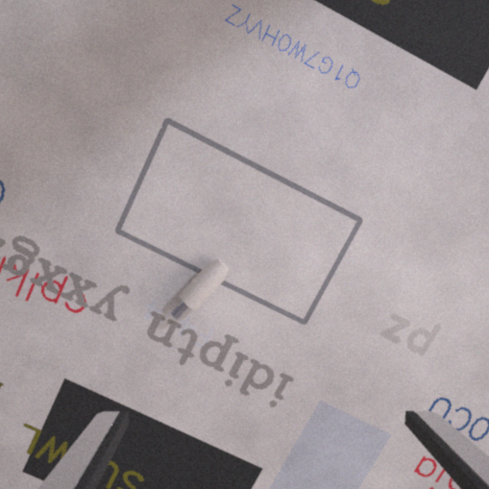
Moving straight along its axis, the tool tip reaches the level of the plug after 77 mm.
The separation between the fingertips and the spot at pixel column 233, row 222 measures 104 mm.
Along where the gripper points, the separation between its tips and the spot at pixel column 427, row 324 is 89 mm.
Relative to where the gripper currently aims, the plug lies 25 mm left and 22 mm up.
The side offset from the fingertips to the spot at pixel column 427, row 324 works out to 99 mm right.
